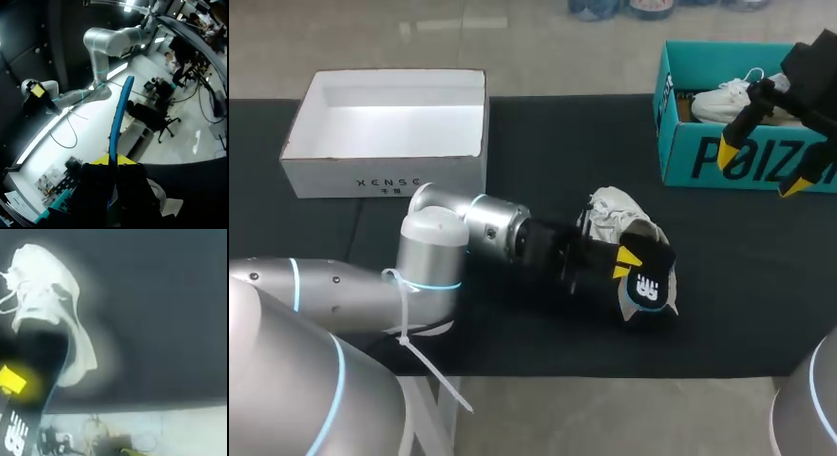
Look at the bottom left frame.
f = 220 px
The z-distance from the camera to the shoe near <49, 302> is 36.3 centimetres.
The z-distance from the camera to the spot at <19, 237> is 43.9 centimetres.
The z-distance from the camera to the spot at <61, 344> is 33.8 centimetres.
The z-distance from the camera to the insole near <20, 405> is 27.1 centimetres.
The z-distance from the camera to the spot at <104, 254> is 42.4 centimetres.
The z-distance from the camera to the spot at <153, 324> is 42.0 centimetres.
